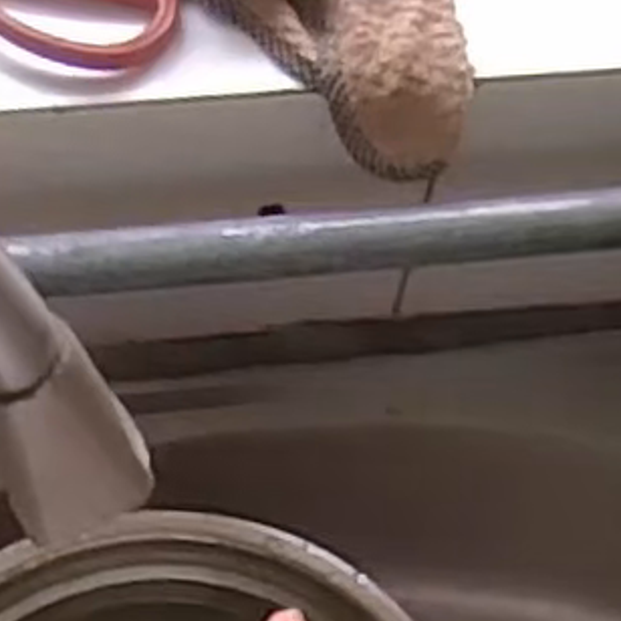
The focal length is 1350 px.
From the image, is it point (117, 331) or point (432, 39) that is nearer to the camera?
point (432, 39)

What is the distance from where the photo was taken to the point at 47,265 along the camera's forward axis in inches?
16.96

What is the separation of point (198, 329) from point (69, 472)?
321 millimetres

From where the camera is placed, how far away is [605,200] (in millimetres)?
467

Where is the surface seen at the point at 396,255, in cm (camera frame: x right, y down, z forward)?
(2.9, -1.9, 45.4)

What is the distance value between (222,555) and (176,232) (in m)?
0.130

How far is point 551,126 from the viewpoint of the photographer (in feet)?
1.805

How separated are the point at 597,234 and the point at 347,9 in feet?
0.377

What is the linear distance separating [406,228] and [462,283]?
0.447ft

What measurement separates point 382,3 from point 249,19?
0.045 m

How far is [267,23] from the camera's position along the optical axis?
44.7cm

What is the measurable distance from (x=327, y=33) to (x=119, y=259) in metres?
0.101

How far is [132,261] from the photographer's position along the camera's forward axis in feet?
1.430

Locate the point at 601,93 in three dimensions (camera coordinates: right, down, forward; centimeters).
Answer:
(11.6, -8.6, 53.5)

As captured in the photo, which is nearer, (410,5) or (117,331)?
(410,5)

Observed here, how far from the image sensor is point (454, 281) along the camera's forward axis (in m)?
0.581

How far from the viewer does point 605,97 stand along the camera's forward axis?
1.759 feet

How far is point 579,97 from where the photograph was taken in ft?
1.773

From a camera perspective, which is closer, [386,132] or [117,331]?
[386,132]

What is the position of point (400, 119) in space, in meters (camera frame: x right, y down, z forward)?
(0.030, -0.063, 0.447)

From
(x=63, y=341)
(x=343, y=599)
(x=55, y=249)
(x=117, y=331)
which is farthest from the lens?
(x=117, y=331)

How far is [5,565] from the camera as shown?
1.604ft

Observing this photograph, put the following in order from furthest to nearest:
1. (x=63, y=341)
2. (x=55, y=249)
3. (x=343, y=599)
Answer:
(x=343, y=599)
(x=55, y=249)
(x=63, y=341)
